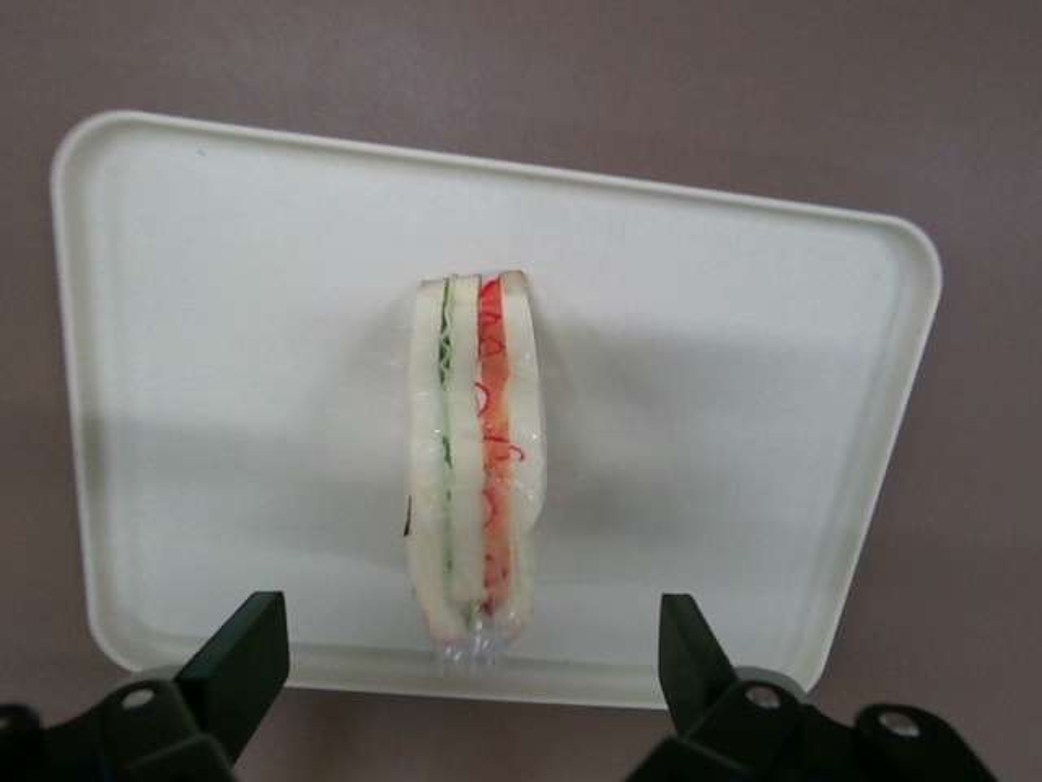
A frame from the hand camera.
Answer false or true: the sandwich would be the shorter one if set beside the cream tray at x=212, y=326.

true

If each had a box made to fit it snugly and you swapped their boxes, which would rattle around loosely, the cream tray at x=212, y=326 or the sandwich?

the sandwich

